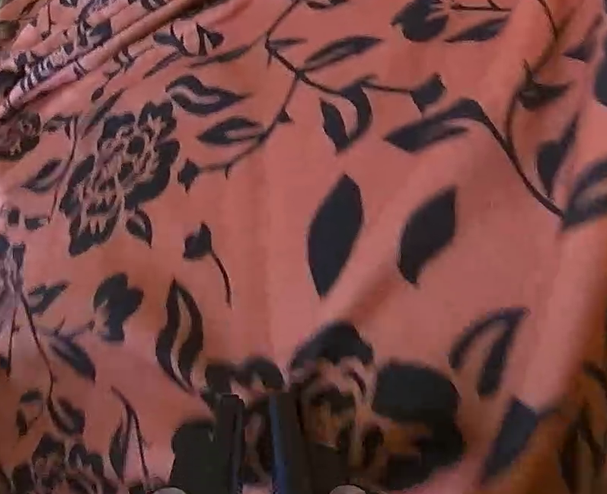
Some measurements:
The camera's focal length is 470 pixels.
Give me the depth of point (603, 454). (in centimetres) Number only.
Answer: 8.3
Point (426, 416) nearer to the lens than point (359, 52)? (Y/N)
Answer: Y.
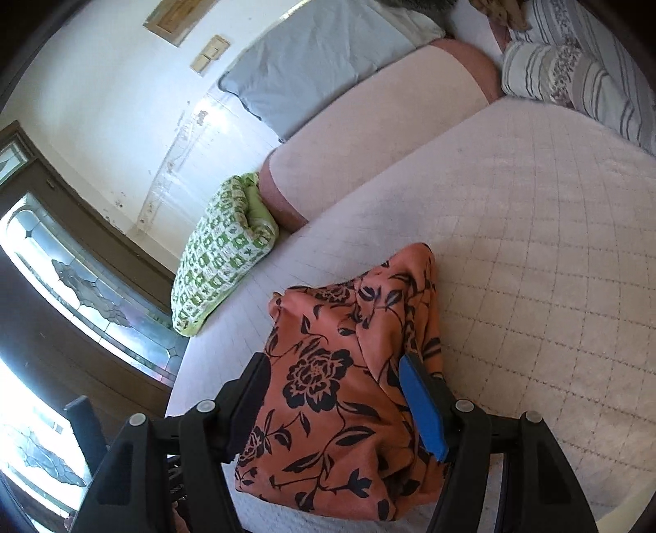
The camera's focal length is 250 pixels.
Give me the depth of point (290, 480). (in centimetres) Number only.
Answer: 15.1
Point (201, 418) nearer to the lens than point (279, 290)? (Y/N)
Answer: Y.
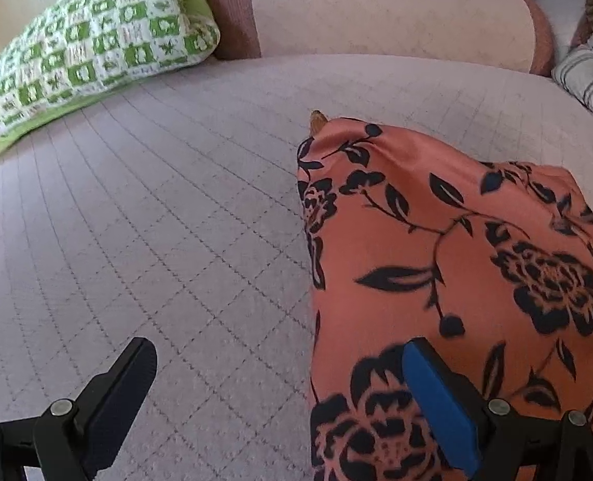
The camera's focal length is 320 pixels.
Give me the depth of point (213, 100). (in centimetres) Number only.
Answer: 39.5
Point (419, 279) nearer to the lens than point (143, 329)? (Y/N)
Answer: Y.
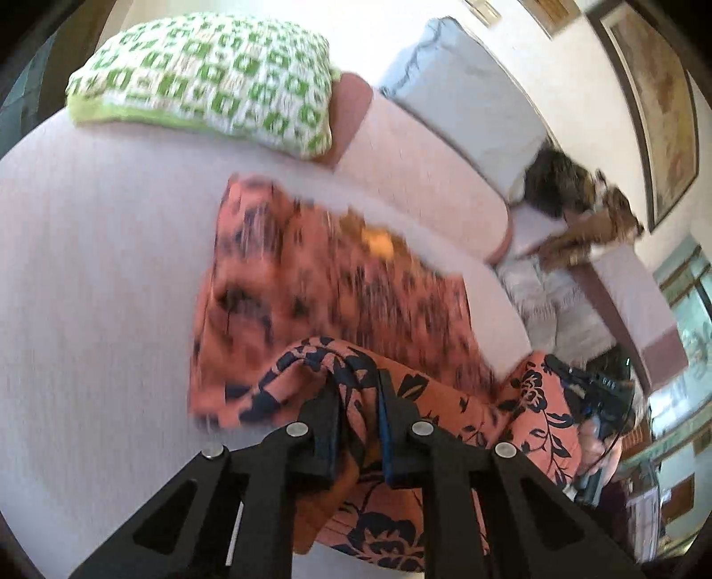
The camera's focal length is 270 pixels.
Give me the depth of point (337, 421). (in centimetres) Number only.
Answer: 8.6
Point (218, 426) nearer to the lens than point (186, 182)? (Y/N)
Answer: Y.
